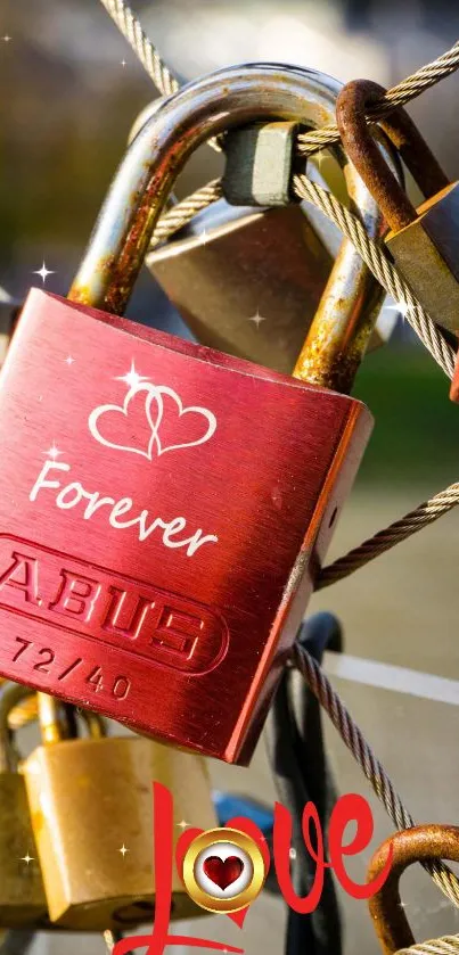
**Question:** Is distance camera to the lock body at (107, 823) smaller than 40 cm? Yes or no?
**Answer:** Yes.

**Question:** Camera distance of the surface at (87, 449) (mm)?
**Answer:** Looks like 229 mm.

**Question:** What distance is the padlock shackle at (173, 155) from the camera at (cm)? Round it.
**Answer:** Looks like 24 cm.

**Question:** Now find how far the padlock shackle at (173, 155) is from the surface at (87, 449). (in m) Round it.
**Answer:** It comes to 0.04 m.

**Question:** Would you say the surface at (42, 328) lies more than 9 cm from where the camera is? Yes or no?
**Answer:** Yes.

